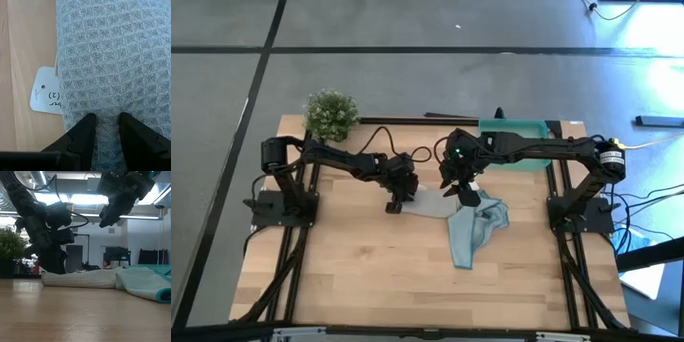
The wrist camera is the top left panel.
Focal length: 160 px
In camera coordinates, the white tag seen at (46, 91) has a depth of 120 mm.
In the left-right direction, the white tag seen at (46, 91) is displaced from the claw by 44 mm left.
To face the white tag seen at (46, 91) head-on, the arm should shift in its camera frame up.
